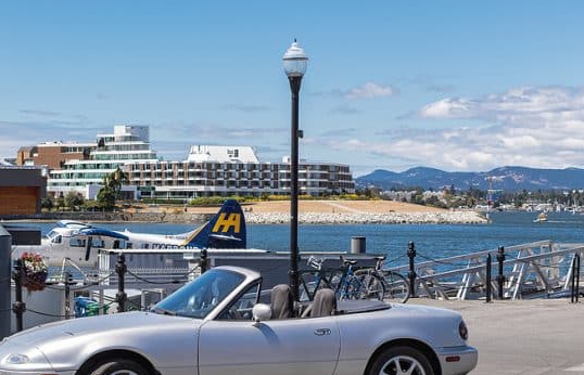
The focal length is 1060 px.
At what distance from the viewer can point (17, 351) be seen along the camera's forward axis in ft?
30.7

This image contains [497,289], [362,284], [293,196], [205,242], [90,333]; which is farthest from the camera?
[205,242]

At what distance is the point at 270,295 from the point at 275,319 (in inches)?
31.5

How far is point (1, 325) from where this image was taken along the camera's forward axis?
17370mm

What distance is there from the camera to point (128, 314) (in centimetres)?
1027

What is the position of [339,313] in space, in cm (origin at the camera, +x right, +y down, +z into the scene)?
(46, 124, 1040)

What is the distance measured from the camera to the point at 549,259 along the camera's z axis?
108 feet

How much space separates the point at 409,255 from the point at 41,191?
8.44m

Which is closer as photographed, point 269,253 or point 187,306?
point 187,306

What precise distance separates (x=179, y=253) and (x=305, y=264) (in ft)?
14.4

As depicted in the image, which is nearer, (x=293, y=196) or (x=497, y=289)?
(x=293, y=196)

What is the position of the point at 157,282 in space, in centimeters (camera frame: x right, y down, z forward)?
(-308, 218, 2434)

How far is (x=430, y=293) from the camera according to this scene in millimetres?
28649

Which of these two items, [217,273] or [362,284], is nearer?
[217,273]

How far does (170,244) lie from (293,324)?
151ft

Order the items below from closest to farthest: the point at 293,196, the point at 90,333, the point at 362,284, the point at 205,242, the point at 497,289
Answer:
the point at 90,333 < the point at 293,196 < the point at 362,284 < the point at 497,289 < the point at 205,242

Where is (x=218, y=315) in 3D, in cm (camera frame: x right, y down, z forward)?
(-68, 119, 980)

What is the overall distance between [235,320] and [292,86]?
287 inches

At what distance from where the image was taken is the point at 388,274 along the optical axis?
2249 centimetres

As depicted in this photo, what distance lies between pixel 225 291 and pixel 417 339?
1945 millimetres

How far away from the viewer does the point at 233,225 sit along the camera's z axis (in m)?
49.8

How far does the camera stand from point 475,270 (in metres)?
27.3

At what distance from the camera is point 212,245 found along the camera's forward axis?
49.9 meters
